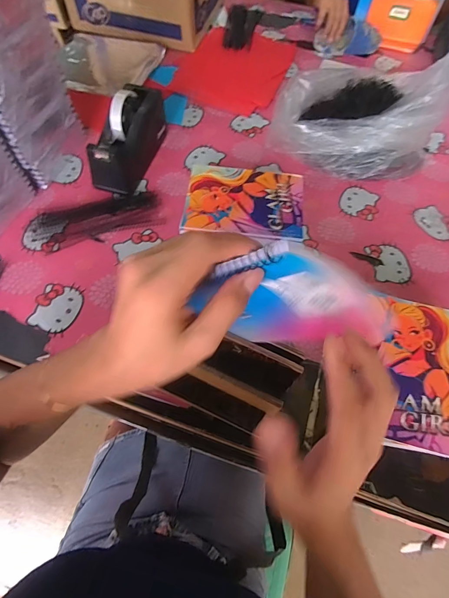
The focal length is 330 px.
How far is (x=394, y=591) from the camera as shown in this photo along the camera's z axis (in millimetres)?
1131

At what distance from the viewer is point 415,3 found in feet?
2.871

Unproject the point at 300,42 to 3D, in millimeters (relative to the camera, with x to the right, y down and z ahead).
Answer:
(210, -708, 921)

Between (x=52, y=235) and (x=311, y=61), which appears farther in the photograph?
(x=311, y=61)

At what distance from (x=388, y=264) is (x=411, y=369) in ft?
0.708

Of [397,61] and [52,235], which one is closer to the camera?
[52,235]

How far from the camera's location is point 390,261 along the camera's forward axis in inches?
22.95

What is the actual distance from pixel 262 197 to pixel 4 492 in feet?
4.393

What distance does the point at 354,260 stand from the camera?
0.583m

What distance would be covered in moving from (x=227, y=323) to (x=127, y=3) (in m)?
0.997

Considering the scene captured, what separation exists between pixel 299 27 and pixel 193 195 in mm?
770

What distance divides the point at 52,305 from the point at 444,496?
0.609m

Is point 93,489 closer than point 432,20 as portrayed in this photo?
Yes

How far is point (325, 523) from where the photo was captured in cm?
22.9

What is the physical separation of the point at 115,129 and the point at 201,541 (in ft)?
2.187

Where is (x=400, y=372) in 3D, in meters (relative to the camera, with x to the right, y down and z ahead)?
(0.228, 0.095, 0.433)

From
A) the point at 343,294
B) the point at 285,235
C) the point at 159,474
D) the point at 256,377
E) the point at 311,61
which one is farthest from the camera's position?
the point at 311,61

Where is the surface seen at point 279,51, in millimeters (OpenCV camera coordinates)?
(147, -660, 892)

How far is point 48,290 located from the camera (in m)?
0.535

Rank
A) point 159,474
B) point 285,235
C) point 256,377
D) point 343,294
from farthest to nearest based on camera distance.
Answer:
point 159,474, point 285,235, point 256,377, point 343,294

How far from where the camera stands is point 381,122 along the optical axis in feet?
1.917

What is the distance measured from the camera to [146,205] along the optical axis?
62.4 cm

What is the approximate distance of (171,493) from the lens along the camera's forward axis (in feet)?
1.843
